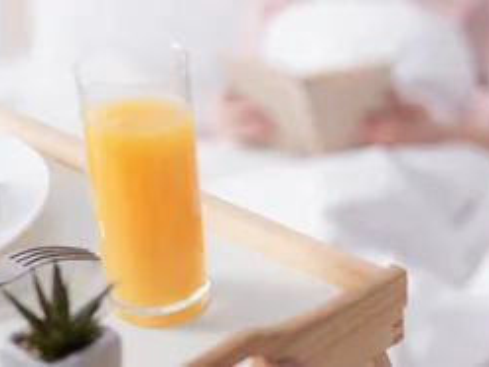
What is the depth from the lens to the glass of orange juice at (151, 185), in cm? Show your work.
Opposite edges: (129, 44), (168, 327)
Real size across the line of sight ≈ 19.3 cm
Apparent size = √((168 - 129)² + (327 - 44)²) = 286 px
Focal length ≈ 1340 px
Depth = focal length × real size / apparent size = 1340 × 19.3 / 286 = 90.4 cm
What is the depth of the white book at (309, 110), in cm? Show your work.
Opposite edges: (225, 80), (394, 88)
Real size across the line of sight ≈ 23.5 cm
Apparent size = √((394 - 225)² + (88 - 80)²) = 169 px
Depth = focal length × real size / apparent size = 1340 × 23.5 / 169 = 186.3 cm
